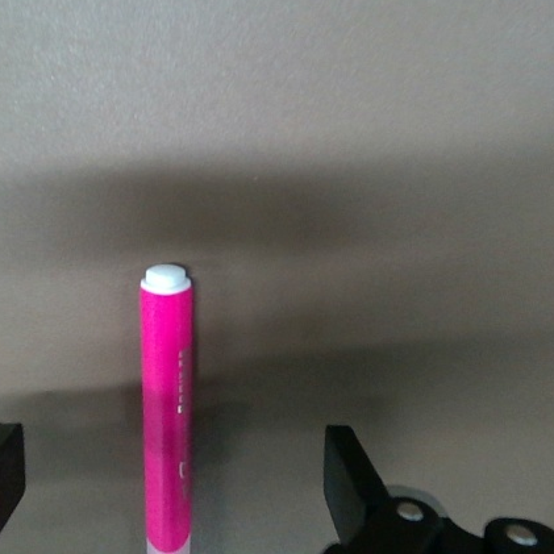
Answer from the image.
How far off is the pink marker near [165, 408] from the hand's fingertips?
1.5 cm
